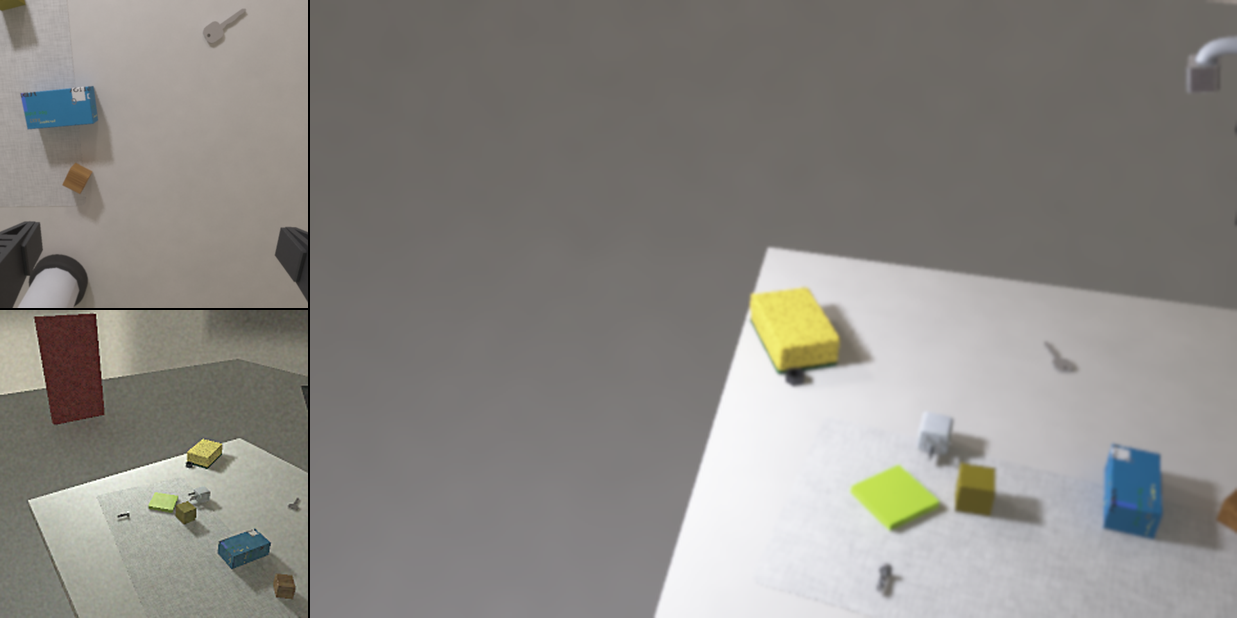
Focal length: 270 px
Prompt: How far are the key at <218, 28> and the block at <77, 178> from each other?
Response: approximately 25.6 cm

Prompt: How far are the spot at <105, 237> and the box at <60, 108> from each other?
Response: approximately 20.6 cm

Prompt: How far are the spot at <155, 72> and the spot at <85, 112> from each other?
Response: approximately 10.2 cm

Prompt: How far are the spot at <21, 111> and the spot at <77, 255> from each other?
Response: approximately 23.3 cm

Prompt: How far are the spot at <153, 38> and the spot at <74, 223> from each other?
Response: approximately 28.2 cm

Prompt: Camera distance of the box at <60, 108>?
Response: approximately 32.6 cm

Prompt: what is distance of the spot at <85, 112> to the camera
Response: approximately 32.7 cm

